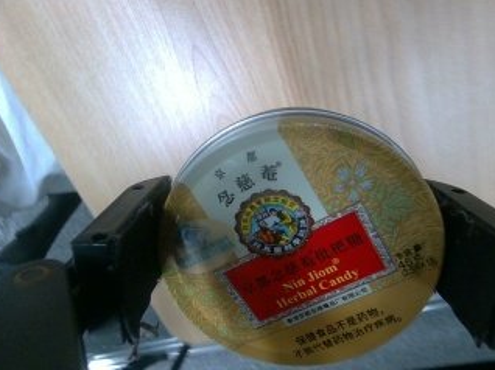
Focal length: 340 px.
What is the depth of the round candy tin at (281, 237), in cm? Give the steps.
Physical size ≈ 6.6 cm
Edge pixels: (164, 237), (441, 237)
Apparent size = 441 - 164 = 277 px
Depth = focal length · physical size / apparent size = 340 · 6.6 / 277 = 8.1 cm
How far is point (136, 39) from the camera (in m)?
0.209
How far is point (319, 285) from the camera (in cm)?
8.3
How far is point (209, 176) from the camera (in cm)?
7.7
